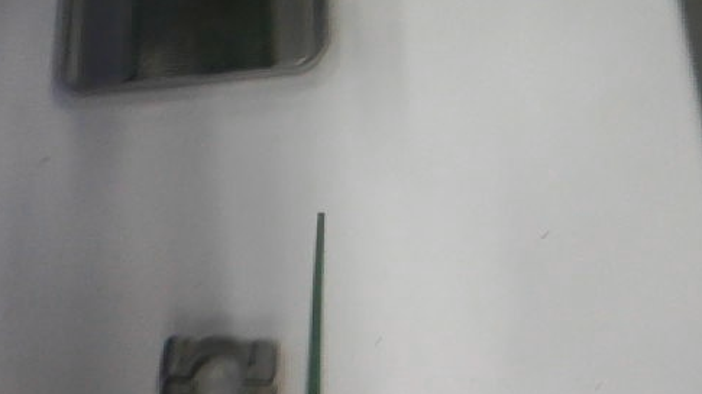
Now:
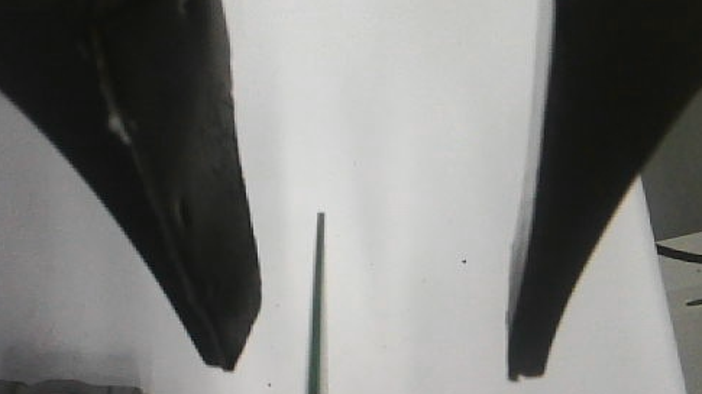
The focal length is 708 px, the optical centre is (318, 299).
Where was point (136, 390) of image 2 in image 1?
[275, 344]
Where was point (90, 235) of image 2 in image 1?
[237, 226]
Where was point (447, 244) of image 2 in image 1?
[530, 224]
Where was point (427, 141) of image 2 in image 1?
[512, 139]
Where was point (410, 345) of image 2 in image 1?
[498, 309]
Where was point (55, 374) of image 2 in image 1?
[213, 333]
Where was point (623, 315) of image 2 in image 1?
[691, 281]
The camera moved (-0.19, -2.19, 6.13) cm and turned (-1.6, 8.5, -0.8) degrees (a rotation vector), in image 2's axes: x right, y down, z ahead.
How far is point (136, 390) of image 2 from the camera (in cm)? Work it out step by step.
In image 1: (275, 344)
Lens distortion: small
Without the rotation = (275, 344) rotated by (1.6, -8.5, 0.8) degrees = (167, 323)
Parallax in y = 323 - 390 = -67 px
Pixels from centre = 323 - 299 = 24 px
Depth = (focal length * move down - pixels from centre * move ahead) / parallax = (708 * (-2.19) - 24 * 6.13) / (-67) = (-1550.52 - 147.12) / (-67) = -1697.64 / (-67) = 25.3 cm
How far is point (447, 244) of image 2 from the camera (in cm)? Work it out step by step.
In image 1: (530, 224)
Lens distortion: small
Without the rotation = (530, 224) rotated by (1.6, -8.5, 0.8) degrees = (421, 209)
Parallax in y = 209 - 244 = -35 px
Pixels from centre = 209 - 299 = -90 px
Depth = (focal length * move down - pixels from centre * move ahead) / parallax = (708 * (-2.19) - (-90) * 6.13) / (-35) = (-1550.52 - (-551.7)) / (-35) = -998.82 / (-35) = 28.5 cm
